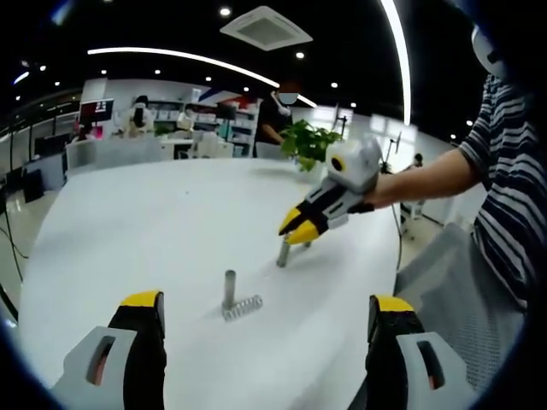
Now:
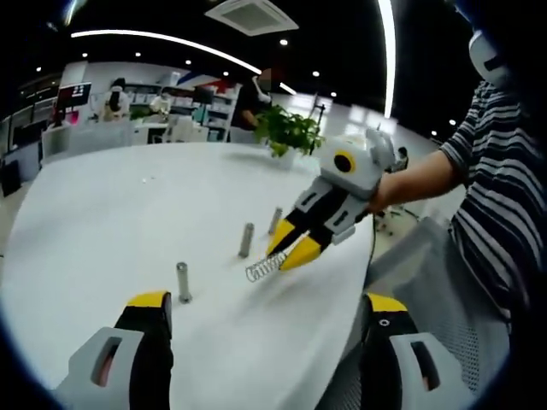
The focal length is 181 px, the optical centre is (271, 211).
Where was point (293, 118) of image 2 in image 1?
[319, 132]
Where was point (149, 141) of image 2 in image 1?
[175, 156]
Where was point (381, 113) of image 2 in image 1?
[401, 120]
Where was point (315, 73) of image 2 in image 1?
[334, 85]
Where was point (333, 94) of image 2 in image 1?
[353, 104]
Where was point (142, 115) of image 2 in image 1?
[166, 131]
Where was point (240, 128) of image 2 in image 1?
[266, 143]
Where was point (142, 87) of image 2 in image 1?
[164, 104]
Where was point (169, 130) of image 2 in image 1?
[195, 146]
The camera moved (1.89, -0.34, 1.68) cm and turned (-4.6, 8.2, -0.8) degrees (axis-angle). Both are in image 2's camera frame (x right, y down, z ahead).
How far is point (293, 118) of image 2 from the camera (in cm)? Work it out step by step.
Same point in image 1: (319, 132)
Lens distortion: too large to triangulate
Depth ≈ 84.6 cm
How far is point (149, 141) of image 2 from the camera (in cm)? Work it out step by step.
Same point in image 1: (175, 156)
Lens distortion: too large to triangulate
Depth ≈ 225.7 cm
